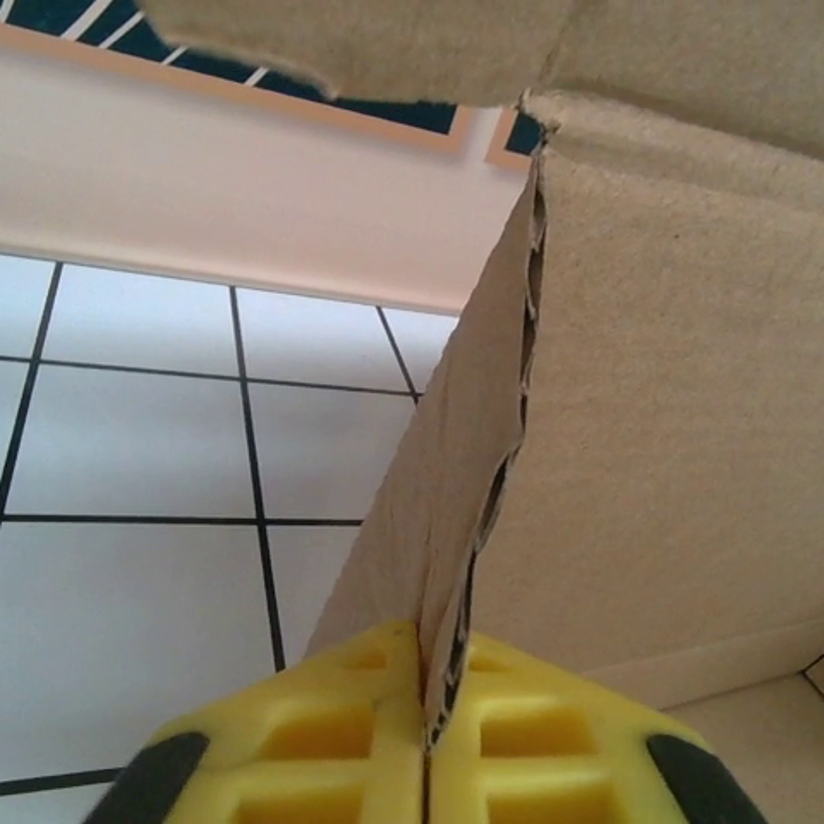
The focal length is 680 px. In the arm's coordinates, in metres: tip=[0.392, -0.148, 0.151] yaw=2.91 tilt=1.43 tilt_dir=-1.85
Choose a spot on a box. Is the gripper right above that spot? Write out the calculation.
Box: pixel (680, 455)
Going straight down, the gripper lands at: (422, 663)
Offset right in the picture: about 0.058 m
Offset up in the picture: about 0.060 m
Picture right, in the arm's axes = (cos(yaw), sin(yaw)) = (cos(2.91), sin(2.91)) = (-0.973, 0.230)
Picture up, in the arm's axes = (-sin(yaw), cos(yaw)) = (-0.230, -0.973)
Move = offset right * picture right + offset up * picture up = 0.058 * (-0.973, 0.230) + 0.060 * (-0.230, -0.973) = (-0.070, -0.045) m
New position = tip + move = (0.392, -0.148) + (-0.070, -0.045) = (0.322, -0.193) m
Distance to move = sqrt((-0.070)^2 + (-0.045)^2) = 0.083 m
Lined up (within 0.02 m)? 0.083 >= 0.02, so no
